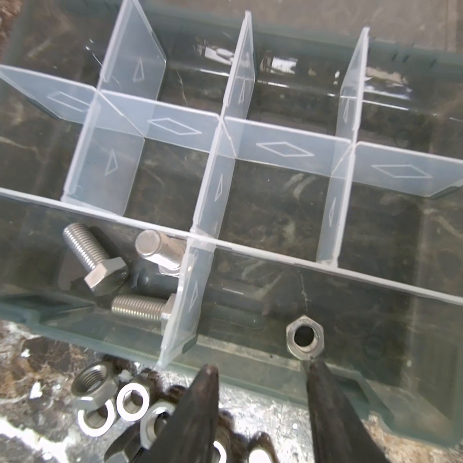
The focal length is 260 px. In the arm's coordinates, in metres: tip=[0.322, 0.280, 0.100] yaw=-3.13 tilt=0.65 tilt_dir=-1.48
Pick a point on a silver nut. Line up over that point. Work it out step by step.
Silver nut: at (306, 340)
Spot straight below the gripper: (269, 332)
Error right in the image ≈ 0.025 m
Error up in the image ≈ -0.004 m
Image right, in the arm's axes = (cos(yaw), sin(yaw)) = (cos(-3.13), sin(-3.13)) = (-1.000, -0.012)
Image up, in the arm's axes = (-sin(yaw), cos(yaw)) = (0.012, -1.000)
Move = error right * image right + error up * image up = 0.025 * (-1.000, -0.012) + (-0.004) * (0.012, -1.000) = (-0.025, 0.004) m
New position = tip + move = (0.322, 0.280) + (-0.025, 0.004) = (0.297, 0.284) m
Length of the move = sqrt((-0.025)^2 + 0.004^2) = 0.025 m
Lined up before the move (within 0.02 m)? 0.025 >= 0.02, so no
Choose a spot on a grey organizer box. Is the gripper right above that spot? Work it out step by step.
Grey organizer box: at (121, 116)
Spot straight below the gripper: (269, 332)
Error right in the image ≈ -0.091 m
Error up in the image ≈ 0.130 m
Image right, in the arm's axes = (cos(yaw), sin(yaw)) = (cos(-3.13), sin(-3.13)) = (-1.000, -0.012)
Image up, in the arm's axes = (-sin(yaw), cos(yaw)) = (0.012, -1.000)
Move = error right * image right + error up * image up = -0.091 * (-1.000, -0.012) + 0.130 * (0.012, -1.000) = (0.093, -0.129) m
New position = tip + move = (0.322, 0.280) + (0.093, -0.129) = (0.415, 0.151) m
Length of the move = sqrt(0.093^2 + (-0.129)^2) = 0.159 m
Lined up (within 0.02 m)? 0.159 >= 0.02, so no
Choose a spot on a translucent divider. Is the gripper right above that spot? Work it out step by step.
Translucent divider: at (64, 97)
Spot straight below the gripper: (269, 332)
Error right in the image ≈ -0.127 m
Error up in the image ≈ 0.141 m
Image right, in the arm's axes = (cos(yaw), sin(yaw)) = (cos(-3.13), sin(-3.13)) = (-1.000, -0.012)
Image up, in the arm's axes = (-sin(yaw), cos(yaw)) = (0.012, -1.000)
Move = error right * image right + error up * image up = -0.127 * (-1.000, -0.012) + 0.141 * (0.012, -1.000) = (0.129, -0.139) m
New position = tip + move = (0.322, 0.280) + (0.129, -0.139) = (0.451, 0.141) m
Length of the move = sqrt(0.129^2 + (-0.139)^2) = 0.190 m
Lined up (within 0.02 m)? 0.190 >= 0.02, so no
